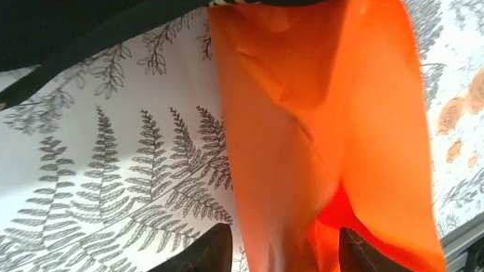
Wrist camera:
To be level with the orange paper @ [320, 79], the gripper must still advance 1.4 centimetres.
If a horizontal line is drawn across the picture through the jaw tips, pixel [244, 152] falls above it.
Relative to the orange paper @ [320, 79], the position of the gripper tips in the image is lower.
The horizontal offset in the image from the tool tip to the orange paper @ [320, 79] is 1.0 centimetres to the right.
